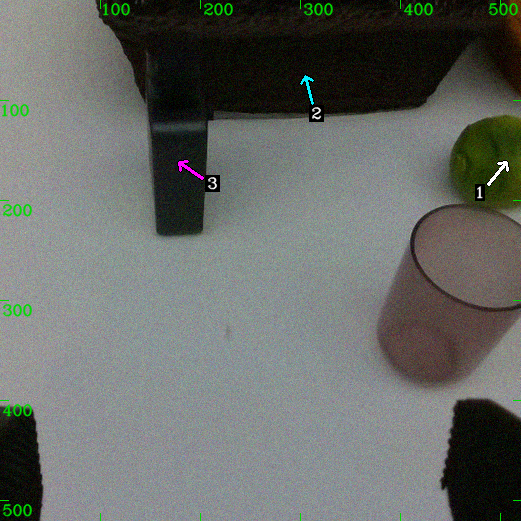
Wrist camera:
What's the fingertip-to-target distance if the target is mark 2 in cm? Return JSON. {"answer_cm": 38.3}
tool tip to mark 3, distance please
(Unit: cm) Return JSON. {"answer_cm": 25.4}
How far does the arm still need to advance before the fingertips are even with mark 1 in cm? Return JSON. {"answer_cm": 29.7}
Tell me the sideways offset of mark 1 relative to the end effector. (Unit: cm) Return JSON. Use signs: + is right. {"right_cm": 21.4}
